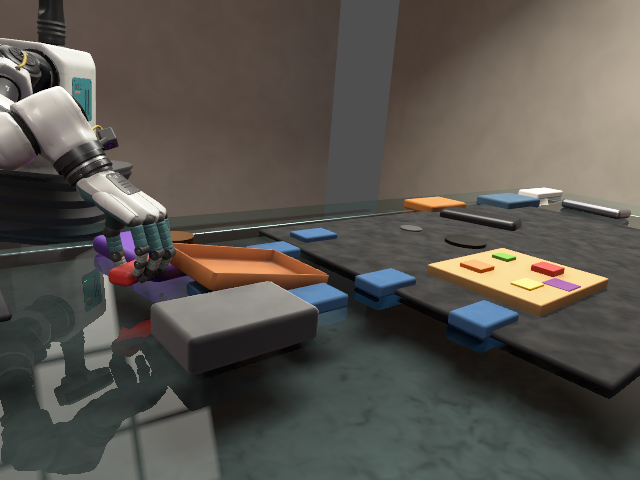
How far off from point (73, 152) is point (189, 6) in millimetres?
4168

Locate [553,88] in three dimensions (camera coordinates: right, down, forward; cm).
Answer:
(168.8, -109.5, 346.7)

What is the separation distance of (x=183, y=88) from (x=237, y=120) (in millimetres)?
619

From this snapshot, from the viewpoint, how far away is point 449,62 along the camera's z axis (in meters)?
4.11

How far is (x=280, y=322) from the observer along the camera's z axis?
57.9cm

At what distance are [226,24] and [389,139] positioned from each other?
1872 millimetres

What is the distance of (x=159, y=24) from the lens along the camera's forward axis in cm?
407.9

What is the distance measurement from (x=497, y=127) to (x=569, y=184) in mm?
733

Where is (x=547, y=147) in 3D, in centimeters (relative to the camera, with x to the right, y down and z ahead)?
(168.2, -68.4, 354.7)

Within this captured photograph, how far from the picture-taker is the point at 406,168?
4605 millimetres

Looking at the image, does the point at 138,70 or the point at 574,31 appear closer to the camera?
the point at 574,31

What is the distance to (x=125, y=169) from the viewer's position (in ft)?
4.42

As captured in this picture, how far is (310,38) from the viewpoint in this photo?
16.592ft

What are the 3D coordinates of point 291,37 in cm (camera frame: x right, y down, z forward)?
(-29.2, -207.3, 491.1)

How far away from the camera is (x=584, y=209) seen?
5.726 feet

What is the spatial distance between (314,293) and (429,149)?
3891mm

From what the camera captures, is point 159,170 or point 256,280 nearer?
point 256,280

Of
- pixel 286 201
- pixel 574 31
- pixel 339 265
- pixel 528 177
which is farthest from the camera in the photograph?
pixel 286 201

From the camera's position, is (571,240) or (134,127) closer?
(571,240)

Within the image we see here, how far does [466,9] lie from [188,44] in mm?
2402

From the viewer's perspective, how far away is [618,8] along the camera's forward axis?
3.10m

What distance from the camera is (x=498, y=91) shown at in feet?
12.45

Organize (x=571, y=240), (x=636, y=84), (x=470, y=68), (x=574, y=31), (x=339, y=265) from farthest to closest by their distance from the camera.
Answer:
(x=470, y=68) > (x=574, y=31) > (x=636, y=84) > (x=571, y=240) > (x=339, y=265)
